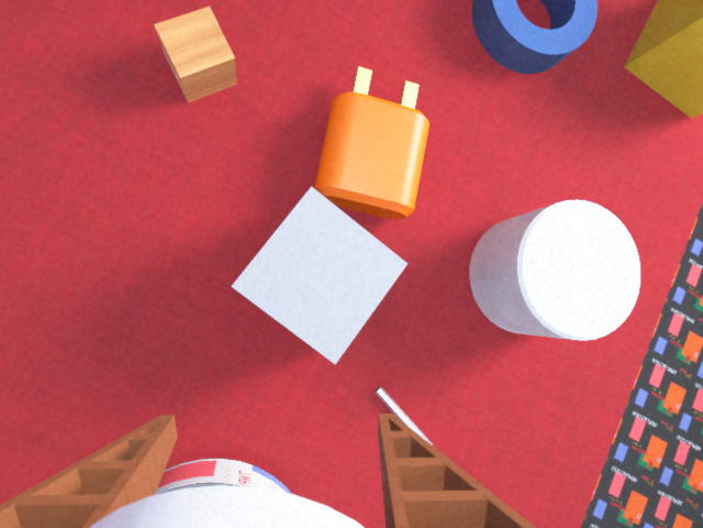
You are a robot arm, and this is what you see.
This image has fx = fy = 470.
<question>I need to know if the charger near 374,151 is closer than 30 cm to the camera.</question>
<answer>yes</answer>
<question>At what distance from the camera does the block near 321,275 appear? [cm] Number only.</question>
<answer>16.1</answer>
<question>How far is the cylinder near 557,272 from me, looking through this camera? [cm] Number only.</question>
<answer>18.1</answer>
<question>Give me the range from the camera to the surface at 417,32. [cm] Number only.</question>
<answer>22.5</answer>
<question>What distance separates the surface at 695,447 from the camera? [cm] Number only.</question>
<answer>132.4</answer>
<question>Give the 3D distance separating the cylinder near 557,272 and the block near 321,275. [cm] Number only.</question>
<answer>9.3</answer>
